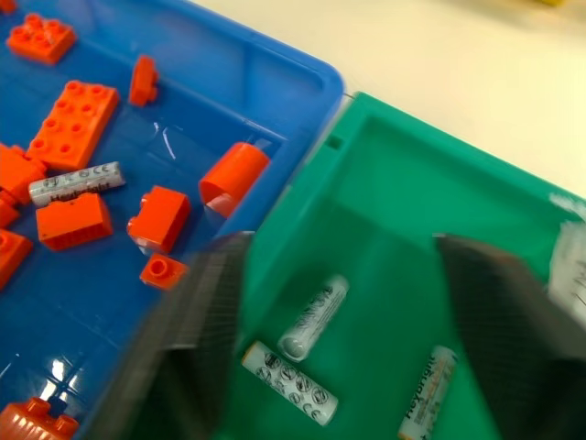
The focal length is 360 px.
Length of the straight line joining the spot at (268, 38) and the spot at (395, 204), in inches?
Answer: 4.5
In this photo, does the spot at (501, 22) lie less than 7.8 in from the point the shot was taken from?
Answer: Nope.
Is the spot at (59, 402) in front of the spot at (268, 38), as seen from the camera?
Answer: Yep.
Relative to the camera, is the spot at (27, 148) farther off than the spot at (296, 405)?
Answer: Yep.
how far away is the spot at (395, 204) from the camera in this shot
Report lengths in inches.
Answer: 7.7
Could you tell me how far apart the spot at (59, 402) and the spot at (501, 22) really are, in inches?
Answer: 16.4
